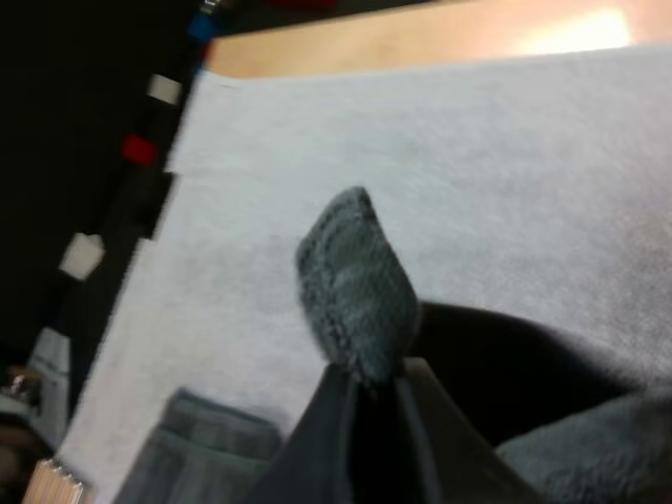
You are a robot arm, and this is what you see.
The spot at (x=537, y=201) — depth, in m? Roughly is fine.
0.40 meters, roughly.
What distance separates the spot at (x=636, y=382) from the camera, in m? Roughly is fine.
0.33 meters or so.
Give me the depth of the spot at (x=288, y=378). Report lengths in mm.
Looks like 465 millimeters.
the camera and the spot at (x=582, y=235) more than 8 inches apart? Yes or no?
yes
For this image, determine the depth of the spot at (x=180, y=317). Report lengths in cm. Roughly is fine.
Maybe 56 centimeters.
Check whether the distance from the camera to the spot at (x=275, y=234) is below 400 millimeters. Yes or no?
no
